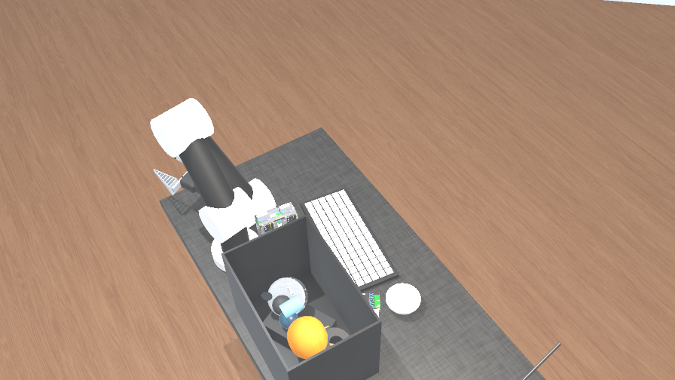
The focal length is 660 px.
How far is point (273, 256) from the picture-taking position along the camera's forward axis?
1.45 metres

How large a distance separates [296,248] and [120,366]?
4.153 ft

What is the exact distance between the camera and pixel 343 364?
50.69 inches

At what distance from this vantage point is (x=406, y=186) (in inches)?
115.19

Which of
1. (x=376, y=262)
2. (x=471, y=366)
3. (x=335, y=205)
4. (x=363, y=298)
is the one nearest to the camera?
(x=363, y=298)

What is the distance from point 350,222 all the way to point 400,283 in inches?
8.69

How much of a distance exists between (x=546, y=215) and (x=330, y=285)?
63.98 inches

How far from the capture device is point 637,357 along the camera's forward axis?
2376mm

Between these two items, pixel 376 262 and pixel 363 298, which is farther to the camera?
pixel 376 262

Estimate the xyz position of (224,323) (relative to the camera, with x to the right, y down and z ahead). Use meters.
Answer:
(-0.431, 0.506, 2.504)

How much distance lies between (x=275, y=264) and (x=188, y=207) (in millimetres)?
369

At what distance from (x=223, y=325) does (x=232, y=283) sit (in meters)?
1.17

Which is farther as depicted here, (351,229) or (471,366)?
(351,229)

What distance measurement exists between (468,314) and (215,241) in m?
0.62

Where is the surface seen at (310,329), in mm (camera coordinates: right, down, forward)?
(-53, 269, 1277)

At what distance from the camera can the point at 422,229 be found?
2.77 metres

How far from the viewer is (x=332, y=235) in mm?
1628

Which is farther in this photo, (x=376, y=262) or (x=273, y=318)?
(x=376, y=262)

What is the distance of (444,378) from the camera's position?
1399 mm

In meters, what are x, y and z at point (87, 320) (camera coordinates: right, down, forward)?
(-0.960, 0.501, 2.523)

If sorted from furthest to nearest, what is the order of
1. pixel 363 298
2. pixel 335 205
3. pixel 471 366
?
pixel 335 205 > pixel 471 366 > pixel 363 298

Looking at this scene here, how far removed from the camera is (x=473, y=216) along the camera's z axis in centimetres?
281.1

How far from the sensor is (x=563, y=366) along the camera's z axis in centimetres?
236.2
